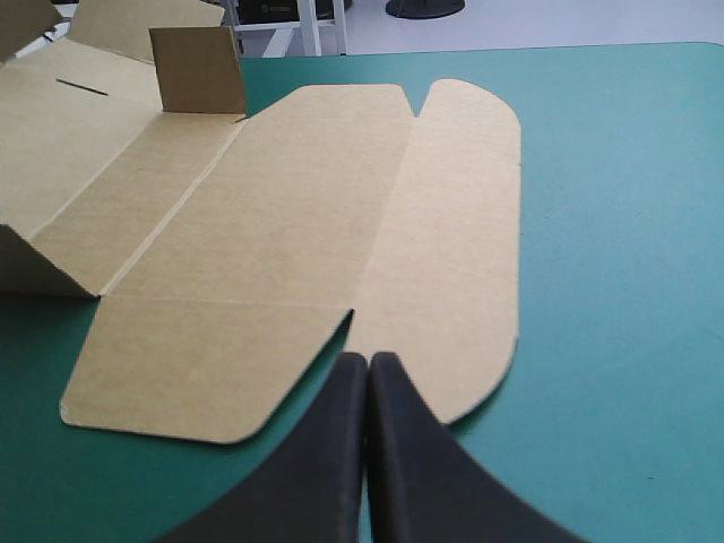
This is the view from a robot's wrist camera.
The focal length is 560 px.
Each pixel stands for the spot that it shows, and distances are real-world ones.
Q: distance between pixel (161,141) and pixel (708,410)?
~19.6 in.
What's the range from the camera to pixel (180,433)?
~11.7 in.
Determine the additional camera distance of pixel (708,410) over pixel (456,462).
~8.2 in.
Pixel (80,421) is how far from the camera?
~12.1 in.
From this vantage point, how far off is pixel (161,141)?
~22.0 in.
